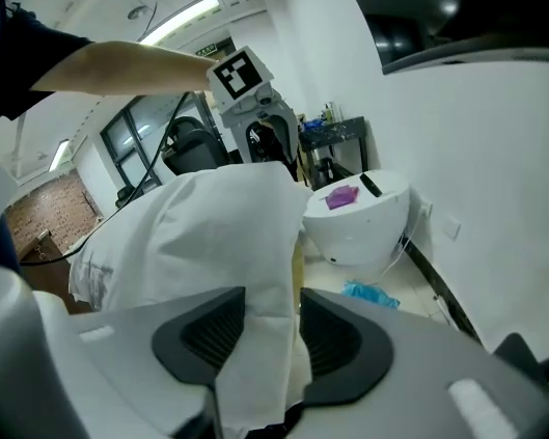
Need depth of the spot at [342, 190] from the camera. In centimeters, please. The spot at [342, 190] is at a depth of 83.3 cm.
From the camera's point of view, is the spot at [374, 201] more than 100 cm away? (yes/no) No.
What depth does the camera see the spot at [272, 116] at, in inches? Looking through the camera, the spot at [272, 116] is about 9.4 in away.
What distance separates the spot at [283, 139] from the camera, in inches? From the lens, the spot at [283, 139] is about 10.5 in away.
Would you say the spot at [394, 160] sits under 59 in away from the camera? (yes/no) Yes.
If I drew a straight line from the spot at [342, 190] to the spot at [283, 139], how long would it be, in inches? As the crow flies, the spot at [342, 190] to the spot at [283, 139] is 26.6 in.
